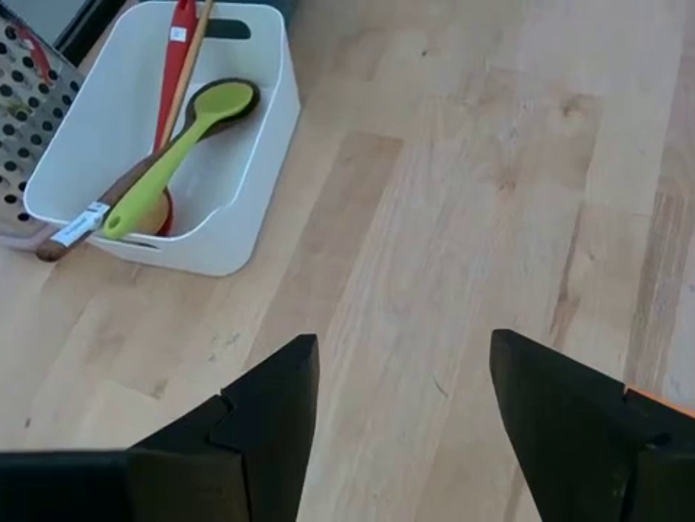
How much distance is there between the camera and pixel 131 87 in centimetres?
37.9

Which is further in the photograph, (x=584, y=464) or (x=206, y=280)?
(x=206, y=280)

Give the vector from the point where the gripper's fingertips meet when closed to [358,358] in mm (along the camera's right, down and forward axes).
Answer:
(-5, 45, 204)

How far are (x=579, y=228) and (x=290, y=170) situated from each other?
223 mm

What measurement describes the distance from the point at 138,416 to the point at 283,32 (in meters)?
0.287

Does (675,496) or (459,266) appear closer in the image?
(675,496)

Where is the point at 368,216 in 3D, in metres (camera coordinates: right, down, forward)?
(0.016, -0.033, 0.354)

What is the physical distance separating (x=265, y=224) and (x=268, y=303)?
0.066 m

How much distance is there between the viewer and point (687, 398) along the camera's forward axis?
27.0 cm

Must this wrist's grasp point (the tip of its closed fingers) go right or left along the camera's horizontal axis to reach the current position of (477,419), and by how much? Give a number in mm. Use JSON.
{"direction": "right", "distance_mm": 67}

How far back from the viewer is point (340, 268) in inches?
13.41

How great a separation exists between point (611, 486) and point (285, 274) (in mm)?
296

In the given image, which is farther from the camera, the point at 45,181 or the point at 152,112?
the point at 152,112

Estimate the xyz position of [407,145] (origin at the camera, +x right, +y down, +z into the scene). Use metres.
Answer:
(0.048, -0.092, 0.374)

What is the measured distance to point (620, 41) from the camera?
38.1 cm

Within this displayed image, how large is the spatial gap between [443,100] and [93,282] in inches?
12.46

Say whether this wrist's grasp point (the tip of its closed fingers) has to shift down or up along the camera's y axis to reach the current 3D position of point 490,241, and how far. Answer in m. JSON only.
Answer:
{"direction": "up", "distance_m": 0.034}

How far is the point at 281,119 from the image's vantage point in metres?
0.364

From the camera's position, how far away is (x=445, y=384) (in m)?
0.296

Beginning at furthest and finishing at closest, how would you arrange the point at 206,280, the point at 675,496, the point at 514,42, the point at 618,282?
the point at 514,42, the point at 206,280, the point at 618,282, the point at 675,496

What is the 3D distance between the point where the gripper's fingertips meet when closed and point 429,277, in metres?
0.223

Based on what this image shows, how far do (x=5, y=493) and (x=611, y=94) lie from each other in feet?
1.400

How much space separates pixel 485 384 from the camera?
0.292 metres

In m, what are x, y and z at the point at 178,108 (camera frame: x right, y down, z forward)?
(-0.126, -0.114, 0.354)

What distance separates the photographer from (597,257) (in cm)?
31.3

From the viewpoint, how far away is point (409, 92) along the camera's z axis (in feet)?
1.297

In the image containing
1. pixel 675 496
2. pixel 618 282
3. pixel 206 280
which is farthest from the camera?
pixel 206 280
